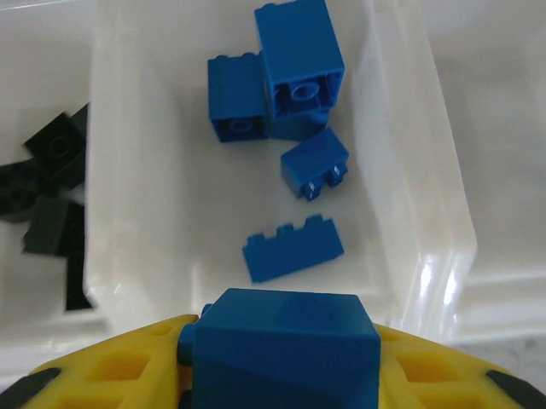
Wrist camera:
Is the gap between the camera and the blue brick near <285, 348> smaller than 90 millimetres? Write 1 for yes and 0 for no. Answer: 1
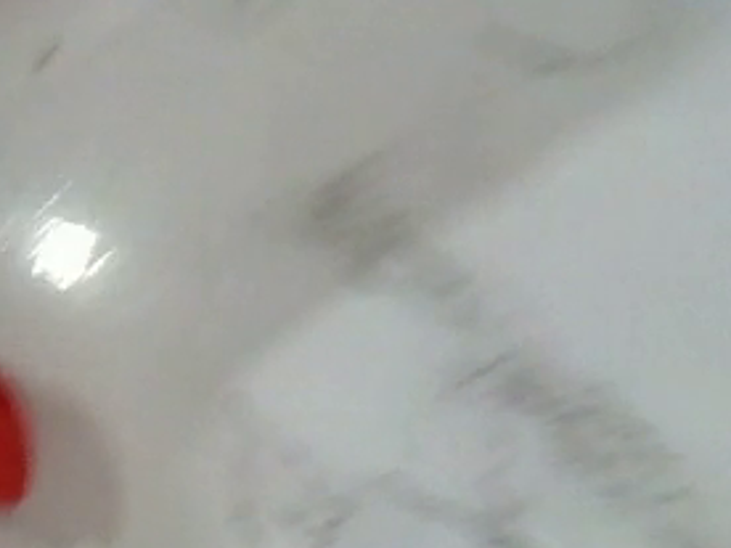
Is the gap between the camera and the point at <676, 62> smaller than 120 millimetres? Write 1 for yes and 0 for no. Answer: 0
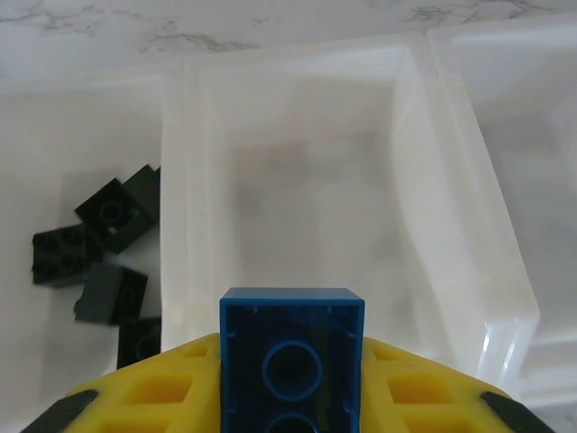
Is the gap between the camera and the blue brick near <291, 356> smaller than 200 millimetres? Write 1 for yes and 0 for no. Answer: 1
